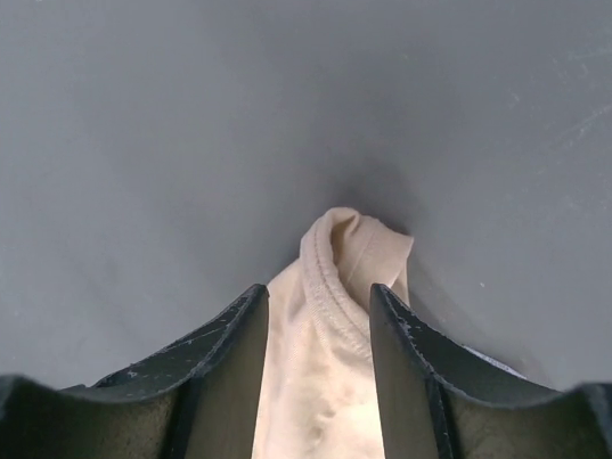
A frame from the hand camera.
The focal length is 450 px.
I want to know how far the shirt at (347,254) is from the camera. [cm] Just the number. 18.4
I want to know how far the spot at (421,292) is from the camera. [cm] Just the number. 20.5
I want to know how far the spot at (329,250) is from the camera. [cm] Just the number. 17.7
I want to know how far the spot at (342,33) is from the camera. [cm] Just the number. 18.9
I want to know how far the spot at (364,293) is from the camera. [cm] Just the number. 18.3
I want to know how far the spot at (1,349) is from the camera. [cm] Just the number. 32.0
